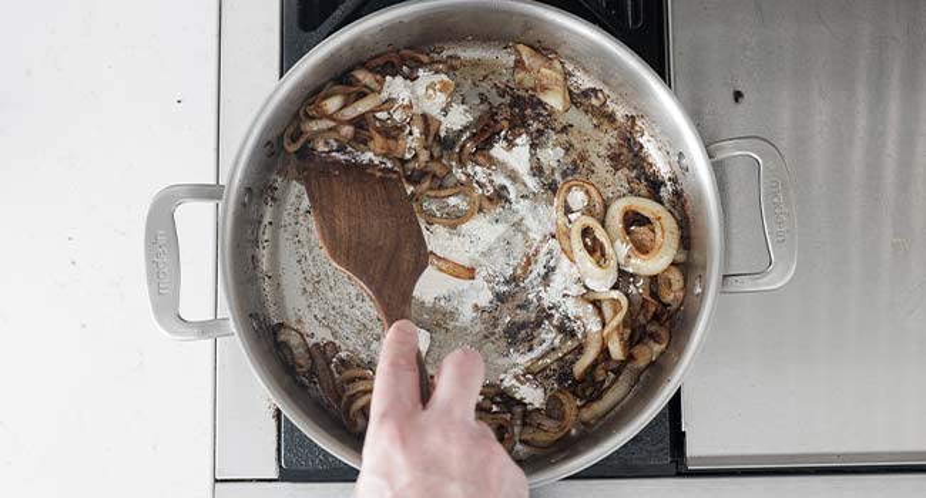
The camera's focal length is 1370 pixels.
width of the caramelized onion slice at [566, 209] ... 36 mm
width of the wooden spatula at [368, 235] ... 64 mm
the pan handle at [770, 212] to the wooden spatula at [368, 235] straight line ... 264 mm
